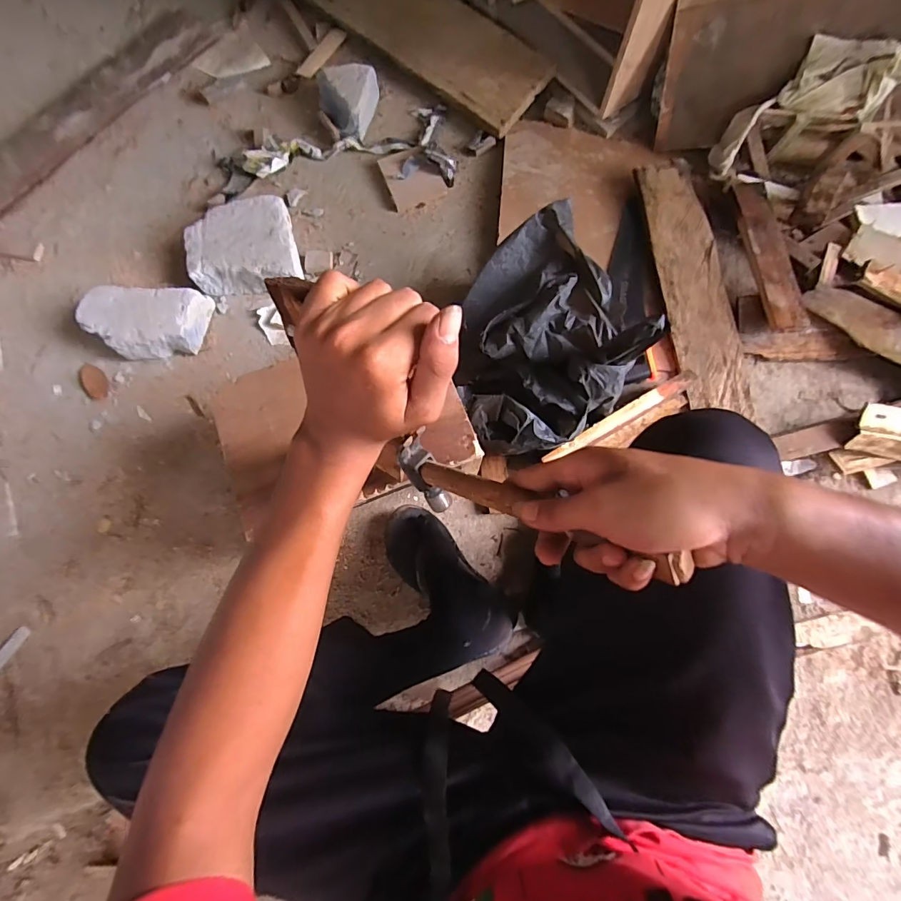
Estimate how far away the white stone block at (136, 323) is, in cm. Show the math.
Edges: (74, 319), (210, 323)
Real span ≈ 25.6 cm
Apparent span = √((210 - 74)² + (323 - 319)²) = 136 px
Focal length ≈ 430 px
Depth = focal length · real span / apparent span = 430 · 25.6 / 136 = 80.9 cm
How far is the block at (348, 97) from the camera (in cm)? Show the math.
Edges: (357, 63), (357, 141)
Real span ≈ 16.8 cm
Apparent span = 141 - 63 = 78 px
Depth = focal length · real span / apparent span = 430 · 16.8 / 78 = 92.6 cm
